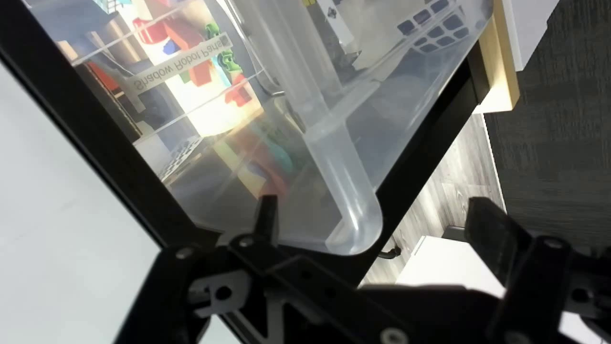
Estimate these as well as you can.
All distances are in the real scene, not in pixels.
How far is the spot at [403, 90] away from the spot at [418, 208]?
1848 mm
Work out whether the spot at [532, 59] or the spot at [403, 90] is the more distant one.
the spot at [532, 59]
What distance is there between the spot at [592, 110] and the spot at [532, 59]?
261 mm
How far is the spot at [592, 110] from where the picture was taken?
1175 mm
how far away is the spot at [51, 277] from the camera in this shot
159 mm
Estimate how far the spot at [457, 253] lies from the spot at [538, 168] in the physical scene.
575 mm
